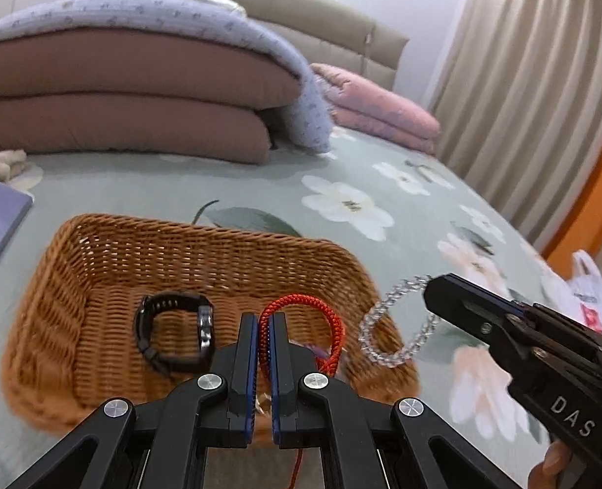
Query: From the camera's point of view, is the spot at pixel 350,215 more than 20cm away? (yes/no)
Result: Yes
Query: Could you estimate how far the spot at pixel 103,153 is from the camera, in centimeters? Answer in a sentence.
Result: Along the camera's viewing axis, the spot at pixel 103,153 is 42.0cm out.
Query: depth check: the spot at pixel 389,65 vs the spot at pixel 185,371, which is farther
Answer in a sentence.
Result: Seen from the camera, of the spot at pixel 389,65 and the spot at pixel 185,371 the further one is the spot at pixel 389,65.
